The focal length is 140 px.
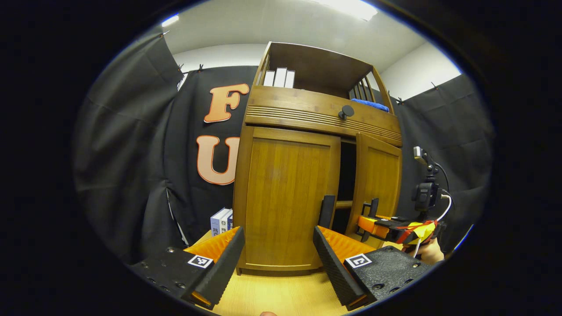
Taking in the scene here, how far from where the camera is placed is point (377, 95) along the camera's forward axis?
2.814 ft

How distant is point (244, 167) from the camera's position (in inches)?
13.18

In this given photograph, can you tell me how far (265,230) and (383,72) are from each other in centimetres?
257.5

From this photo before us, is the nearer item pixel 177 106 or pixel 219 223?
pixel 219 223

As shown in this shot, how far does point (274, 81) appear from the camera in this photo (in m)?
0.460

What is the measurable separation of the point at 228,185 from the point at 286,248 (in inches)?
21.08

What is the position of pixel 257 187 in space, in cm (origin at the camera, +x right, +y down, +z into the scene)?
(-6.5, 7.3, 33.7)

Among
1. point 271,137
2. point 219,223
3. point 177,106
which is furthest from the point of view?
point 177,106

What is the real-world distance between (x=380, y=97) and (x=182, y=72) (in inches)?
62.61

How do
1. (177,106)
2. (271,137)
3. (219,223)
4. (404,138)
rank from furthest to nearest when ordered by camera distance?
(404,138)
(177,106)
(219,223)
(271,137)

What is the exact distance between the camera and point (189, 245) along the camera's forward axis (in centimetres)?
68.0

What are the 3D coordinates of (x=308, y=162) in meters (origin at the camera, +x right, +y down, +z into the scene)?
(0.061, 0.006, 0.357)

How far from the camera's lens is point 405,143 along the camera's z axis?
0.812 metres

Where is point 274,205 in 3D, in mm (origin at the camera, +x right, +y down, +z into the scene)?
(-24, 126, 339)

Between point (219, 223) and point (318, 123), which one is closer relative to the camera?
point (318, 123)

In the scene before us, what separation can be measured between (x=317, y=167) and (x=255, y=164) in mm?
156

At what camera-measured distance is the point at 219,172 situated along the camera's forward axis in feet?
2.406

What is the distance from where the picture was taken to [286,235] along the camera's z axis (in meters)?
0.336

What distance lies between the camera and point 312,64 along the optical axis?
1.917ft

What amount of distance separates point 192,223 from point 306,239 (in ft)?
2.723

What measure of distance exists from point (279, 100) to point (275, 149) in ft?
0.517

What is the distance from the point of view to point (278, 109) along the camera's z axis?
35.5 centimetres

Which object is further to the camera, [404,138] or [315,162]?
[404,138]
